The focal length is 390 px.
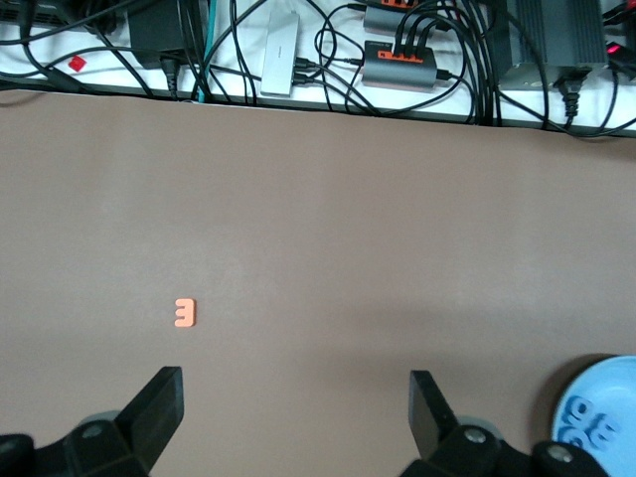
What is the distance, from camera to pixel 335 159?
0.483m

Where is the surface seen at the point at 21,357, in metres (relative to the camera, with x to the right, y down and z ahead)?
(-0.342, 0.131, 0.436)

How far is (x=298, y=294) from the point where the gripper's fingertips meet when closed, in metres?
0.293

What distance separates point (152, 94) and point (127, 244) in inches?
7.95

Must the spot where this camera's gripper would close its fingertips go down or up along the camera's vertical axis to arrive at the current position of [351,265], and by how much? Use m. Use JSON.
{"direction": "up", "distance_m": 0.035}

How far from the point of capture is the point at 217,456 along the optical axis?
0.428 m

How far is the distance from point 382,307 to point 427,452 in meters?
0.346

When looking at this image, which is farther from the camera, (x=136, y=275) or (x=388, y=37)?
(x=388, y=37)

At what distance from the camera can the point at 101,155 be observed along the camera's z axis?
473 mm

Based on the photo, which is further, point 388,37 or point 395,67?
point 388,37

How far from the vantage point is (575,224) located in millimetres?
480

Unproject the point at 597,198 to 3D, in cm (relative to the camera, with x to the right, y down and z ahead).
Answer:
(35.3, -5.7, 48.6)

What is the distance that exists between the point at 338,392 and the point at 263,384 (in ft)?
0.282

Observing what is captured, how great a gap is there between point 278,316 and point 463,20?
1.463 ft

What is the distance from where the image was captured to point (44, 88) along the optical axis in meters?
0.496

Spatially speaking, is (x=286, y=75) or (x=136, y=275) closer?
(x=136, y=275)

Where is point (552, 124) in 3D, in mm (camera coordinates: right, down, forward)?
(299, -153, 494)

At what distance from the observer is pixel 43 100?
480 millimetres

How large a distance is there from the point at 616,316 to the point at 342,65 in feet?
1.525

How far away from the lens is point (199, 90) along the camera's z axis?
1.627 ft

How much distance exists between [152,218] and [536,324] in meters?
0.480

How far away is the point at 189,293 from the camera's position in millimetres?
453

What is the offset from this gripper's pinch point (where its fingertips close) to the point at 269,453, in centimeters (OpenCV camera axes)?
(-4.7, 17.5, 26.5)

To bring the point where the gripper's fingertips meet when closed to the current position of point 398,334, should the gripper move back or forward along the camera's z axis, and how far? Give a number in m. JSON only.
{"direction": "forward", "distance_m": 0.289}

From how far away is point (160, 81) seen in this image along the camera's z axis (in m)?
0.496
